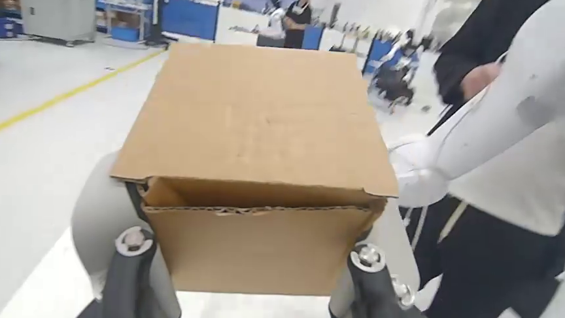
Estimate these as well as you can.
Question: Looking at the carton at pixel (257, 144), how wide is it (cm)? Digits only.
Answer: 8.5

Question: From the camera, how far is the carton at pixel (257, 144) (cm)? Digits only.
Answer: 10.0

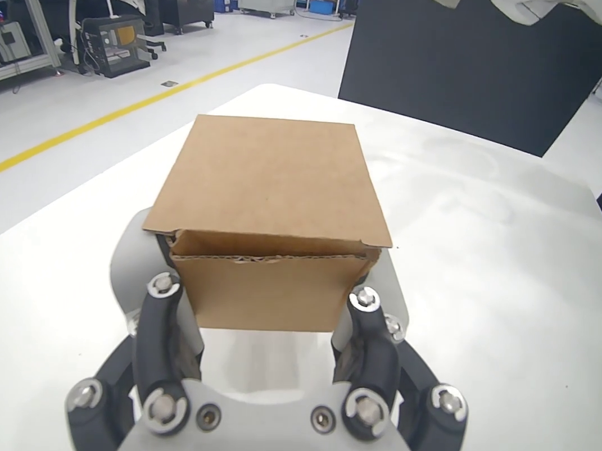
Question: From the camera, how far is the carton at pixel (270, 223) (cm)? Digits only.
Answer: 9.4

